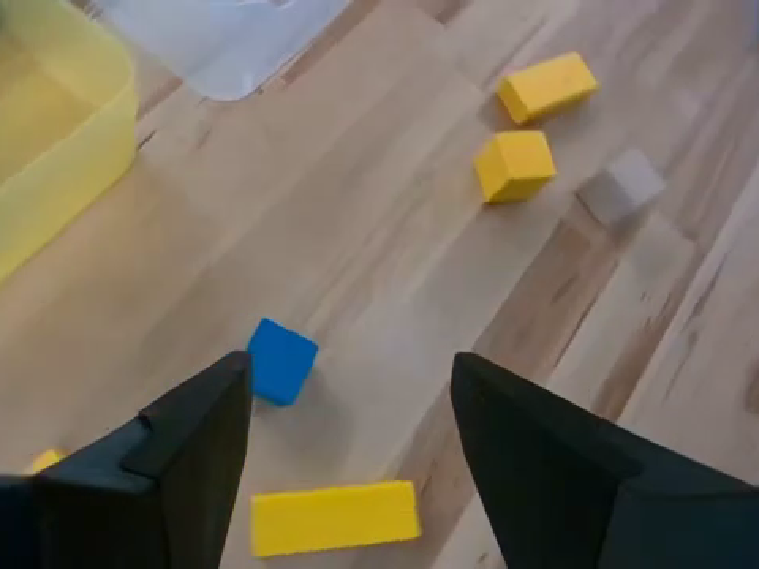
Which is nearer to us in this shot, the yellow bin or the small blue cube seen at (282,350)? Answer: small blue cube
Verify: width of the small blue cube seen at (282,350) > 0.5 inches? Answer: Yes
